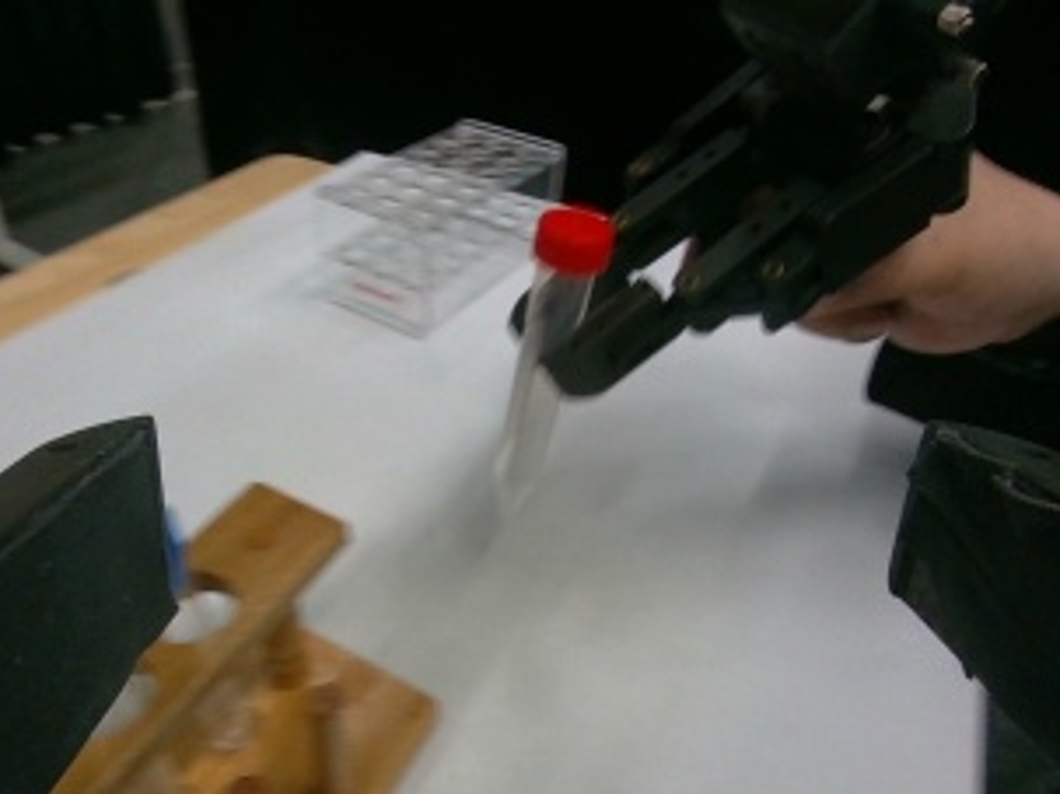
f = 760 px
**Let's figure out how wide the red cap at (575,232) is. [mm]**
20 mm

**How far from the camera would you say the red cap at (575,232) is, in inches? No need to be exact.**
8 in

